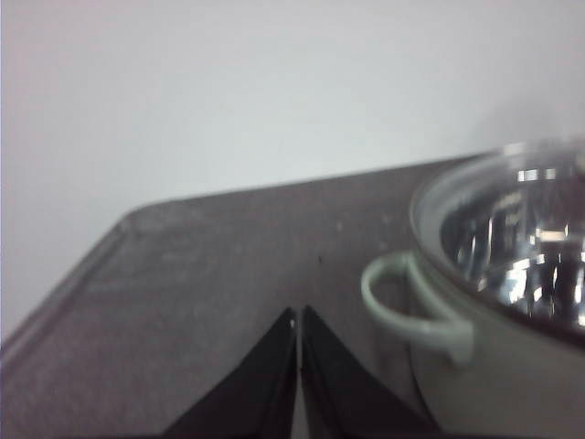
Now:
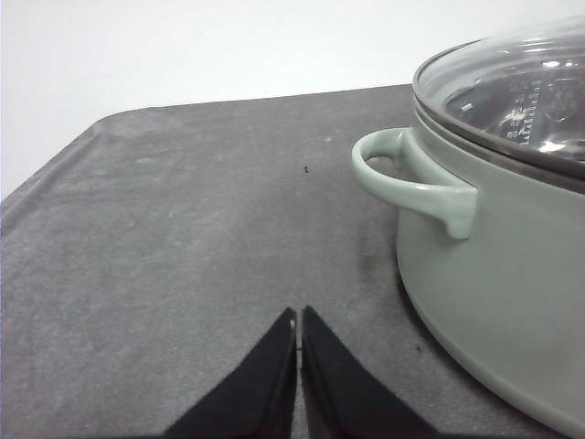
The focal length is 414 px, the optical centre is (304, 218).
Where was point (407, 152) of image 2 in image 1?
[410, 281]
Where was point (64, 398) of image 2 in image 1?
out of view
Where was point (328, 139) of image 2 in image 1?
[339, 226]
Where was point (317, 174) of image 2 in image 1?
[331, 264]
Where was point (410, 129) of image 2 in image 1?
[412, 255]
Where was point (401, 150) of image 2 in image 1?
[405, 276]
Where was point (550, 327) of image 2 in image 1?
out of view
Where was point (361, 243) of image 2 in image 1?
[376, 340]
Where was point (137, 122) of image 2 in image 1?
[161, 214]
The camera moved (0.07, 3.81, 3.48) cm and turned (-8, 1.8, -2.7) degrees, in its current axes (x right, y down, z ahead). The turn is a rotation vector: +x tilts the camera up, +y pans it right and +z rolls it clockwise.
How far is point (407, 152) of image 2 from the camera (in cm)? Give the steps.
Same point in image 1: (410, 281)
Lens distortion: small
With the camera's turn undone = (410, 281) rotated by (8, -1.8, 2.7) degrees = (393, 227)
Shift in y = 227 − 152 = 75 px
Pixels from centre = 227 − 218 = 9 px
Depth = (focal length × move down − pixels from centre × move ahead) / shift = (414 × 3.81 − 9 × 3.48) / 75 = (1577.34 − 31.32) / 75 = 1546.02 / 75 = 20.6 cm
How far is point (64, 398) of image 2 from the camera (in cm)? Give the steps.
Same point in image 1: out of view, so can't triangulate
Depth by eye ≈ 25.1 cm
